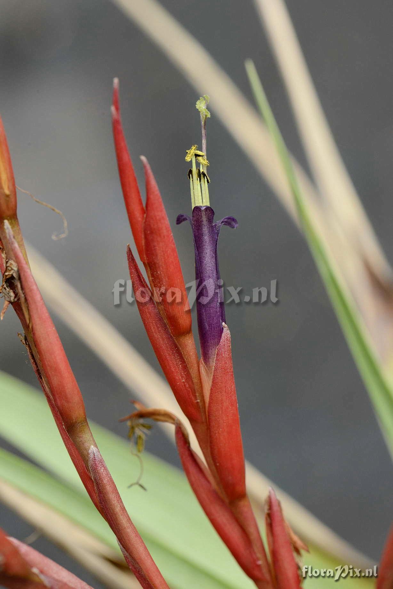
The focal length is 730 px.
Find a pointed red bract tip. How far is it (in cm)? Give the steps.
Location: (49, 347)
Endpoints: (6, 223), (77, 424)
Apparent span = sqrt((77 - 6)^2 + (424 - 223)^2) = 213 px
Actual span: about 2.7 cm
Distance from the camera = focal length * actual span / apparent span = 730 * 2.7 / 213 = 9.3 cm
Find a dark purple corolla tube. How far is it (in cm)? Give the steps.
Location: (208, 277)
Endpoints: (204, 206), (210, 363)
Apparent span = sqrt((210 - 204)^2 + (363 - 206)^2) = 157 px
Actual span: about 2.3 cm
Distance from the camera = focal length * actual span / apparent span = 730 * 2.3 / 157 = 10.7 cm
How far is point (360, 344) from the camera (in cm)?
14.2
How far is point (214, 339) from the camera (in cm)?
10.8
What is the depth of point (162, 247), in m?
0.099
